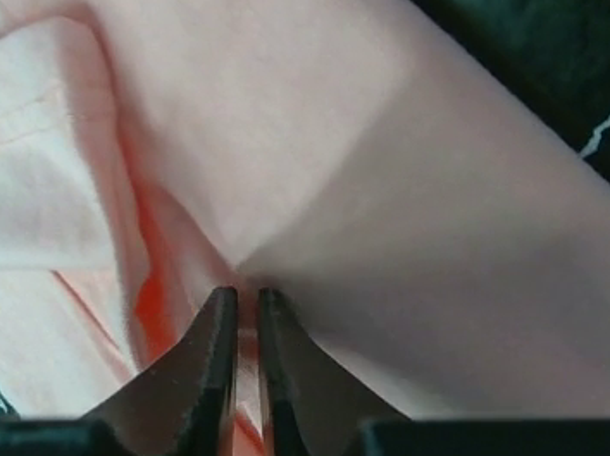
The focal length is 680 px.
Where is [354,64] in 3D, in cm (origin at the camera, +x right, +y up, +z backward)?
(0.8, 2.7, -11.2)

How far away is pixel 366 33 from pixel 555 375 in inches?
2.58

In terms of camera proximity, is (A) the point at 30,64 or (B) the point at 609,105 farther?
(A) the point at 30,64

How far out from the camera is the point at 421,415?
80 mm

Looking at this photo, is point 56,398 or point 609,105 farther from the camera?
point 56,398

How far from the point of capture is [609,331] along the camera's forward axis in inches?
4.29

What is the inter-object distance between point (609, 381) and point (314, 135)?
0.208ft

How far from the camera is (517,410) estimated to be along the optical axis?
0.408ft

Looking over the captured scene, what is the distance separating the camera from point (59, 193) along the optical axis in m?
0.160

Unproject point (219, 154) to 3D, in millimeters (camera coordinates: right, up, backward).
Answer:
(-17, 15, -137)

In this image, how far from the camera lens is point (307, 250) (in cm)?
13.5

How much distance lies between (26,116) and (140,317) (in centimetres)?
5.6

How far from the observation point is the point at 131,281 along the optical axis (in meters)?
0.158

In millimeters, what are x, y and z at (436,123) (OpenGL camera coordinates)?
(21, 17, -109)

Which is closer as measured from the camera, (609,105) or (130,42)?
(609,105)

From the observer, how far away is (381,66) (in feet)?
0.359

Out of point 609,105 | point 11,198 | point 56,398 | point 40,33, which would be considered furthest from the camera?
point 56,398

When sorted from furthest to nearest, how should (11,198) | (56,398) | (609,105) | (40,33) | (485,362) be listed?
(56,398) → (11,198) → (40,33) → (485,362) → (609,105)

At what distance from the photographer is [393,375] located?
138 millimetres

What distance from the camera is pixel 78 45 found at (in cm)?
14.1

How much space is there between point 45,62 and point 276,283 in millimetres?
71

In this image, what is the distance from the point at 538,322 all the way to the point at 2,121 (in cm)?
13.1
